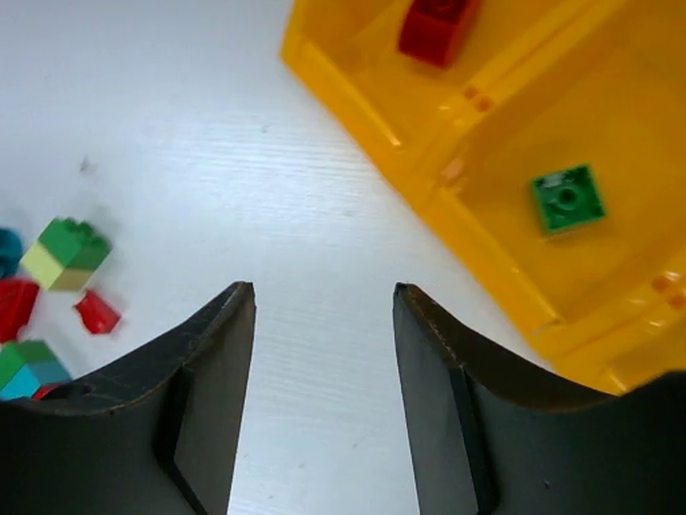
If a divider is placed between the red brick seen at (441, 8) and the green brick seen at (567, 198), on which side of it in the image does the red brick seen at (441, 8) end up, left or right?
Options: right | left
left
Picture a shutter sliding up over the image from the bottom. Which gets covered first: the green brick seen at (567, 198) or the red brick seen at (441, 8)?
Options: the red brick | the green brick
the green brick
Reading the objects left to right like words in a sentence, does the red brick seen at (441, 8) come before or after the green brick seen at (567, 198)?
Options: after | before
before
